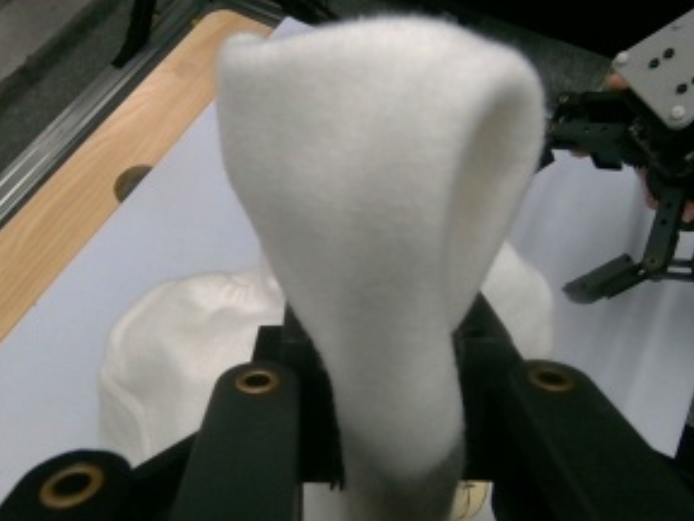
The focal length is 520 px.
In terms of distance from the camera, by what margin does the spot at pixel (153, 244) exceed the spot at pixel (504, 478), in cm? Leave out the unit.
37.4
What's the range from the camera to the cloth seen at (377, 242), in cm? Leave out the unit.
6.2
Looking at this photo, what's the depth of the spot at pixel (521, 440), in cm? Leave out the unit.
7.0
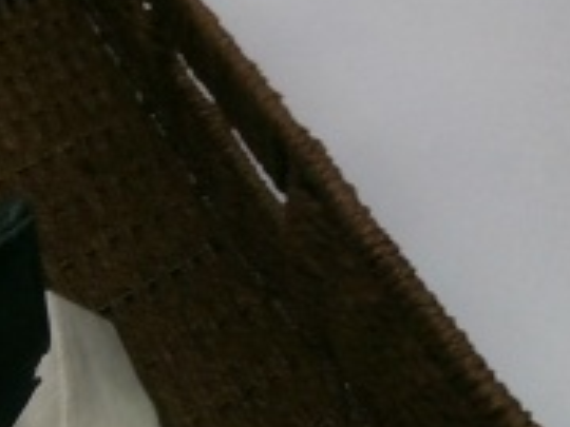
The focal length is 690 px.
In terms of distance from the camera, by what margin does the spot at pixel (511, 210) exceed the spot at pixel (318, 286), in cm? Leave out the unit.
8.5
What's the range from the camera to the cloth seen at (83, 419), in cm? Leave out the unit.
21.8
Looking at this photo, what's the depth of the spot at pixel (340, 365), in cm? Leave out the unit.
23.4
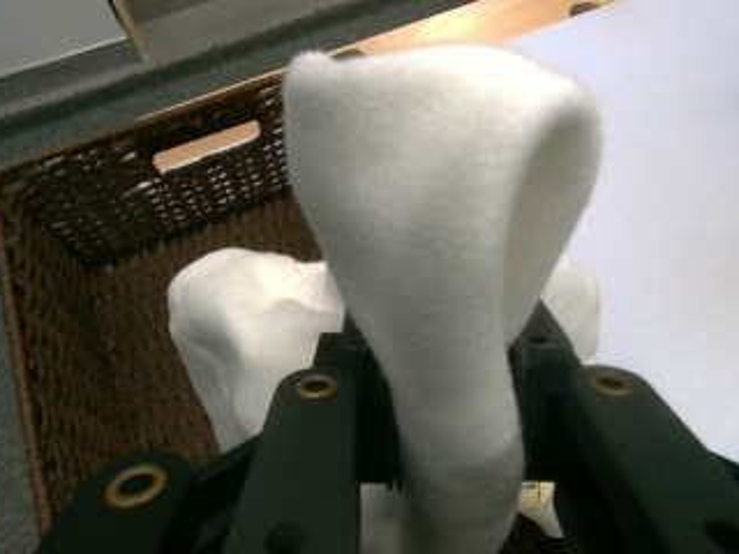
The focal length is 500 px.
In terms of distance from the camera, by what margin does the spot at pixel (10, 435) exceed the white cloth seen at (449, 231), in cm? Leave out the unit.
87.0
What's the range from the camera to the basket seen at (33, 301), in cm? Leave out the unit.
29.6
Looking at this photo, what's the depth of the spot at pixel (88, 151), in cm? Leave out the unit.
32.8
